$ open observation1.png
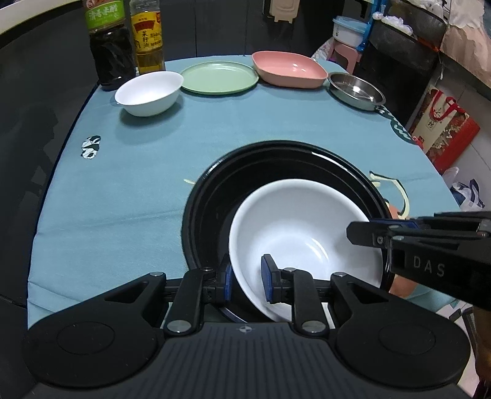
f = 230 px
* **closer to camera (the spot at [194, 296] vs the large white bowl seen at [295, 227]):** The spot at [194, 296].
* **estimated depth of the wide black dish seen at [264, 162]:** 20.3 centimetres.
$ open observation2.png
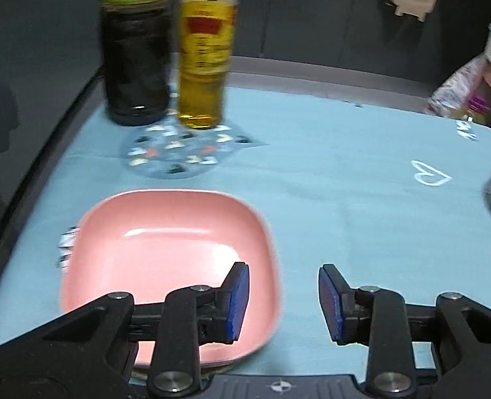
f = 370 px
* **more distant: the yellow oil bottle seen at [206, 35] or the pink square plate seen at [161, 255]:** The yellow oil bottle.
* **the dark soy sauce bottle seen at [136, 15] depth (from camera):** 31.8 centimetres.
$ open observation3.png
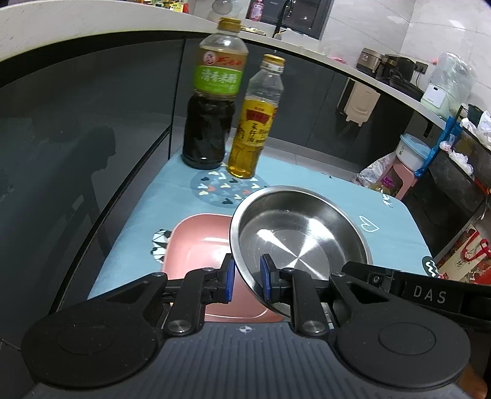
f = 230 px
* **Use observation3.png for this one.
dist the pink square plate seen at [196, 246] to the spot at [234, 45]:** 27.8 centimetres.
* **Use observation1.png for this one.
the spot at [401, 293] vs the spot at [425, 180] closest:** The spot at [401, 293].
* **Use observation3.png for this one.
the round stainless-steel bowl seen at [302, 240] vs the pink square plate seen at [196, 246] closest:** The round stainless-steel bowl.
